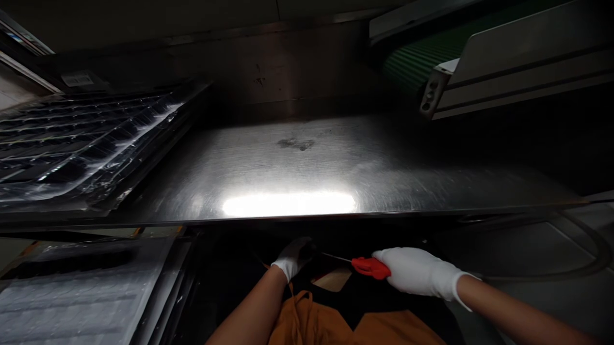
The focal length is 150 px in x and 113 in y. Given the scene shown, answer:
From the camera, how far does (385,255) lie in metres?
0.30

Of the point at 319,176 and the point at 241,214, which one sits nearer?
the point at 241,214

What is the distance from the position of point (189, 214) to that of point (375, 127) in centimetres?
48.2

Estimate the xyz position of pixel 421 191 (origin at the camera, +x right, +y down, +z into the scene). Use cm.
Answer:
(18.5, 4.0, 26.2)

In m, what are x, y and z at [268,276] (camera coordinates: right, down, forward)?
(-0.083, 0.301, 0.327)

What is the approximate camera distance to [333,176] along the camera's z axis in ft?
0.96

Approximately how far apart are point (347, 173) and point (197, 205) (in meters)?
0.28

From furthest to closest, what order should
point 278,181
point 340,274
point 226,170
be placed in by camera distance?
point 340,274
point 226,170
point 278,181

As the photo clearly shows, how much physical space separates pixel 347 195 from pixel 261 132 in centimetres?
32.5

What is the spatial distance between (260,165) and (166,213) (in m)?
0.20

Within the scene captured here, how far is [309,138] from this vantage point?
1.272 ft

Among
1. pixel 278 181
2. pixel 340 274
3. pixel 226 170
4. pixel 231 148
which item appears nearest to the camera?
pixel 278 181

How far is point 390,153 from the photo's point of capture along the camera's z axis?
0.34 metres

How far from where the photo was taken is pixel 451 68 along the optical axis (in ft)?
0.64

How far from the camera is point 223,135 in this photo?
0.43 meters

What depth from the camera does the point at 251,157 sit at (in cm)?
34.6

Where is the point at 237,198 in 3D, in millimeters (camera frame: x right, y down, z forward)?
(-123, 61, 265)

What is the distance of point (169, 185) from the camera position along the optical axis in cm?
30.3

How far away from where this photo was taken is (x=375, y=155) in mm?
329

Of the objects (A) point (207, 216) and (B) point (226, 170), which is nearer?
(A) point (207, 216)

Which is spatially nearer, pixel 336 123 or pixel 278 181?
pixel 278 181

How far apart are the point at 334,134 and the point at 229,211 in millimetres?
324

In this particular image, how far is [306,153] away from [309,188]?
0.12 metres
